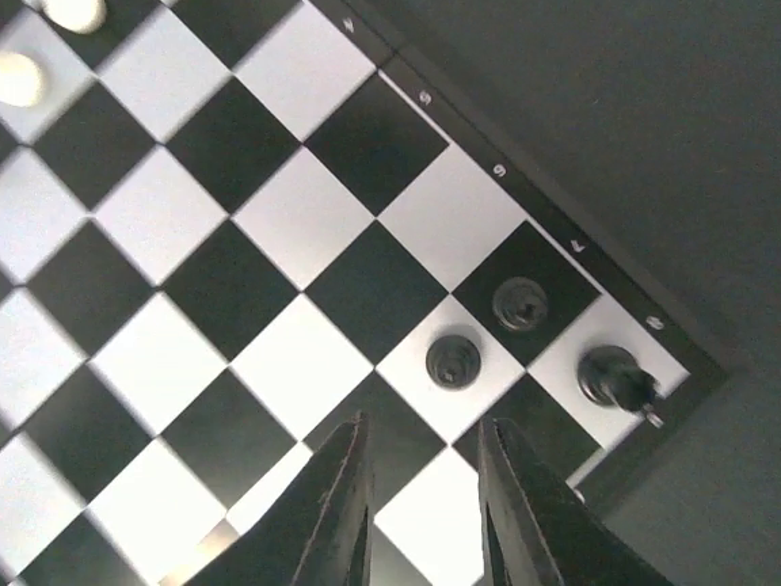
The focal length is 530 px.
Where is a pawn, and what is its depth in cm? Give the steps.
Pixel: (14, 80)
Edge pixels: (8, 103), (16, 52)
Span in the image = √((16 - 8)² + (103 - 52)²) = 52 px
Real span ≈ 1.6 cm
Depth = focal length × real span / span in the image = 530 × 1.6 / 52 = 16.3 cm
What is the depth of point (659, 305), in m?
0.15
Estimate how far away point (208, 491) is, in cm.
15.9
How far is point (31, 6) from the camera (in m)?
0.17
